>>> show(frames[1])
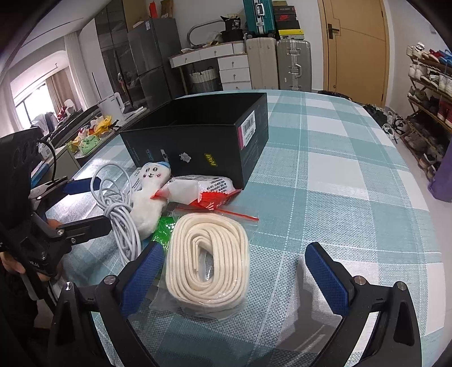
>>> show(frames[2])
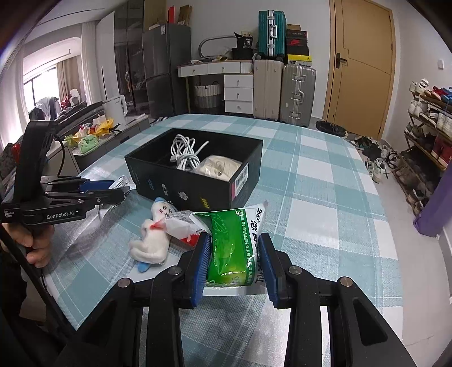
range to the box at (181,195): 210 mm
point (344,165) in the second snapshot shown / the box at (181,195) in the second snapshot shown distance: 360 mm
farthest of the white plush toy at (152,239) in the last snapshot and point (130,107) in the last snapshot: point (130,107) in the last snapshot
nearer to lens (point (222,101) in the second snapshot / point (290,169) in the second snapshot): point (290,169) in the second snapshot
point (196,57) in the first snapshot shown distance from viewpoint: 1498 mm
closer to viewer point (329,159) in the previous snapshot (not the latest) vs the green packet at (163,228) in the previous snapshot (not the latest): the green packet at (163,228) in the previous snapshot (not the latest)
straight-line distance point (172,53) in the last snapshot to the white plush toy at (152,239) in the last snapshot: 2444 mm
